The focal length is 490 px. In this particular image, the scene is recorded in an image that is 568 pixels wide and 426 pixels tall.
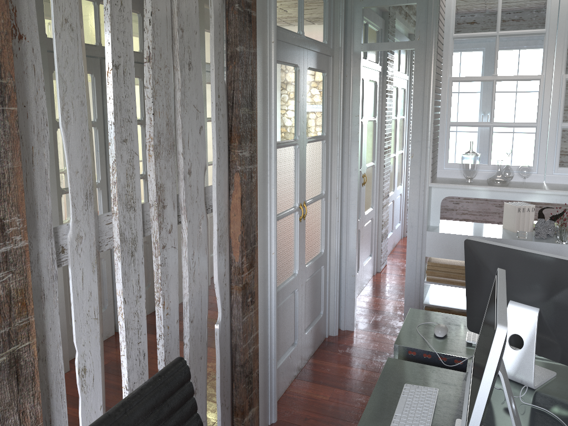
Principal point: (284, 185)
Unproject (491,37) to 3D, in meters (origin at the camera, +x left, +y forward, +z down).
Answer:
(-1.48, 3.50, -1.06)

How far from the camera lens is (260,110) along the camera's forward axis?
2.37 meters

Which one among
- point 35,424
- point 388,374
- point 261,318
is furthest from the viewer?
point 261,318

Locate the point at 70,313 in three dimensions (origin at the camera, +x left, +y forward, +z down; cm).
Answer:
(148, 339, 88)

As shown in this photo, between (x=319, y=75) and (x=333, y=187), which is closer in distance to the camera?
(x=319, y=75)

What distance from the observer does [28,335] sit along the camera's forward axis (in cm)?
124

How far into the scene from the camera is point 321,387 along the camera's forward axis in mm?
3076

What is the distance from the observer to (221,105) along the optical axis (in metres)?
2.12

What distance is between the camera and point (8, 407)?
3.95 ft

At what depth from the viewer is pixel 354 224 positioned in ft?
12.2

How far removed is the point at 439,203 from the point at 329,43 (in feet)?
4.65

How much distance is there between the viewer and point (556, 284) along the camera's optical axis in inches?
67.3

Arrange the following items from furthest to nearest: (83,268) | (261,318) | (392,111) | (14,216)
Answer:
(392,111)
(261,318)
(83,268)
(14,216)

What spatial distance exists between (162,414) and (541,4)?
136 inches

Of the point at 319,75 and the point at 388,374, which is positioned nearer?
the point at 388,374

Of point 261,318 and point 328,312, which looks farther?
point 328,312

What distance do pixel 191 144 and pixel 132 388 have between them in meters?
0.91

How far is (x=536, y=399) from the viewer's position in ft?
5.56

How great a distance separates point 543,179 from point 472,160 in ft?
1.75

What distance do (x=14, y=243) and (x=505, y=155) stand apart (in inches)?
130

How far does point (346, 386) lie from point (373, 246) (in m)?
2.12

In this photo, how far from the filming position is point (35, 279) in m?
1.30

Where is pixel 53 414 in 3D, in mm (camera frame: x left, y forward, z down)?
(649, 1384, 645)
